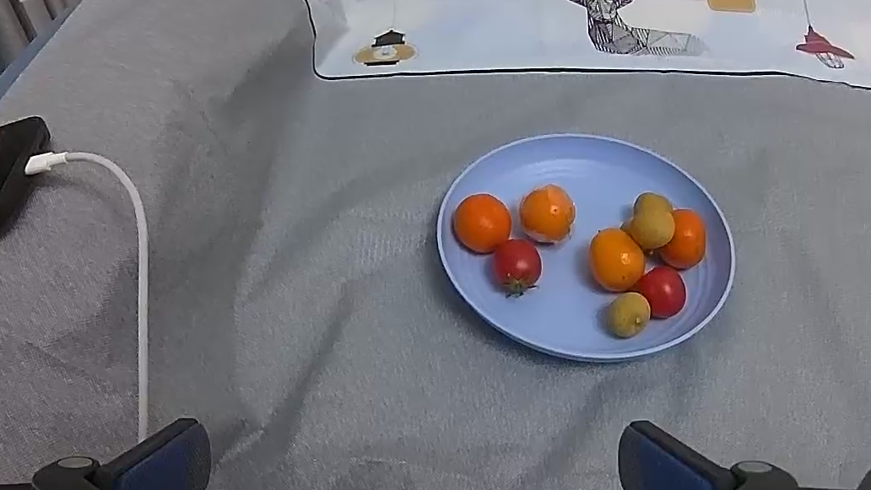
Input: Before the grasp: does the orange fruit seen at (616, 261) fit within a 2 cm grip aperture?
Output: No
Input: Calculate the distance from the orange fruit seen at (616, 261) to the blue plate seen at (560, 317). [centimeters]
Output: 4.9
